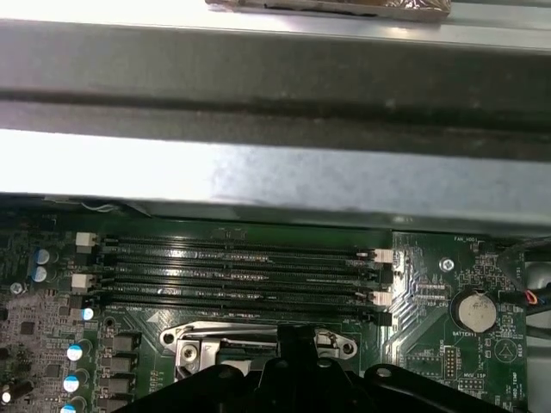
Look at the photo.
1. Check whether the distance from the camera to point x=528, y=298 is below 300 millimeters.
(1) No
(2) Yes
2
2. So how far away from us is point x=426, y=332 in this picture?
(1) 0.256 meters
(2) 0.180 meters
2
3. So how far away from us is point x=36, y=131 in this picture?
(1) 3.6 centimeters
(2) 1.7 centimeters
1
